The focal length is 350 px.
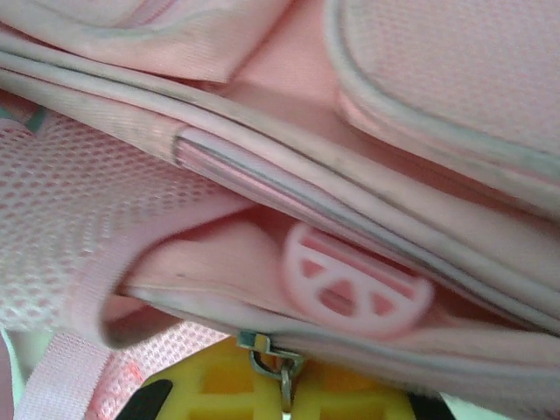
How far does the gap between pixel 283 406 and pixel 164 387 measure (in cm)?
2.2

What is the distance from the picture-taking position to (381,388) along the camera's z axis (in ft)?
0.201

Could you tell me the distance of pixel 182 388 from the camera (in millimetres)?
61

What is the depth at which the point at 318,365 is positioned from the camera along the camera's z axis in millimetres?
69

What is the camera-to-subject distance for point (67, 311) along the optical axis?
0.226ft

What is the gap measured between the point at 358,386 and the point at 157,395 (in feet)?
0.120

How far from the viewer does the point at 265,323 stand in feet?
0.203

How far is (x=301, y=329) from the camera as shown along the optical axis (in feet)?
0.201

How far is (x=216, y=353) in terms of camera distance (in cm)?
7.4

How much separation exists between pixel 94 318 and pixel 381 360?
0.180ft

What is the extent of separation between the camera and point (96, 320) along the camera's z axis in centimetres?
6.8

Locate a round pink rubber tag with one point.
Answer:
(354, 284)

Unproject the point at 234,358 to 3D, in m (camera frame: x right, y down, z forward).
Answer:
(-0.010, 0.030, 0.072)

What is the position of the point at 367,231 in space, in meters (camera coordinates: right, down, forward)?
(0.017, 0.004, 0.068)

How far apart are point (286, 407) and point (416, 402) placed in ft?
0.073
